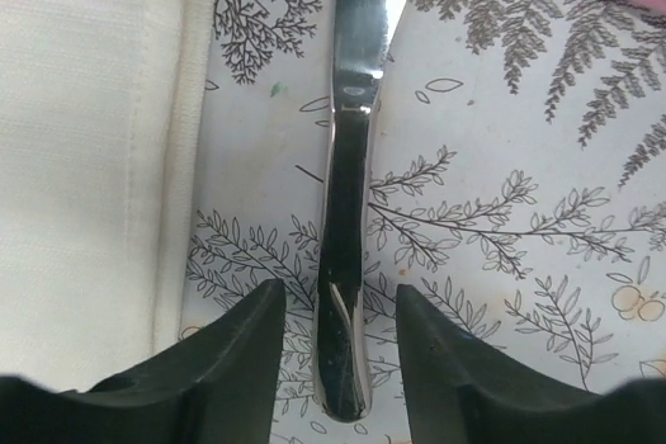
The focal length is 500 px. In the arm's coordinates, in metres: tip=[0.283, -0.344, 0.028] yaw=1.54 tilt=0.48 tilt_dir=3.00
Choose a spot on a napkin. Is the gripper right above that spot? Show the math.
Napkin: at (61, 142)
Spot straight below the gripper: (337, 290)
Offset right in the image ≈ -0.075 m
Offset up in the image ≈ 0.045 m
Image right, in the arm's axes = (cos(yaw), sin(yaw)) = (cos(1.54), sin(1.54)) = (0.031, 1.000)
Image up, in the arm's axes = (-sin(yaw), cos(yaw)) = (-1.000, 0.031)
Move = offset right × image right + offset up × image up = -0.075 × (0.031, 1.000) + 0.045 × (-1.000, 0.031) = (-0.047, -0.074) m
New position = tip + move = (0.283, -0.344) + (-0.047, -0.074) = (0.236, -0.418) m
Distance to move = √((-0.047)² + (-0.074)²) = 0.088 m
Lined up (within 0.02 m)? 0.088 ≥ 0.02, so no
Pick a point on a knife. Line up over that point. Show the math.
Knife: at (350, 180)
Spot straight below the gripper: (337, 290)
Offset right in the image ≈ 0.004 m
Offset up in the image ≈ 0.034 m
Image right, in the arm's axes = (cos(yaw), sin(yaw)) = (cos(1.54), sin(1.54)) = (0.031, 1.000)
Image up, in the arm's axes = (-sin(yaw), cos(yaw)) = (-1.000, 0.031)
Move = offset right × image right + offset up × image up = 0.004 × (0.031, 1.000) + 0.034 × (-1.000, 0.031) = (-0.034, 0.005) m
New position = tip + move = (0.283, -0.344) + (-0.034, 0.005) = (0.249, -0.339) m
Distance to move = √((-0.034)² + 0.005²) = 0.034 m
Already lined up (within 0.02 m)? 0.034 ≥ 0.02, so no
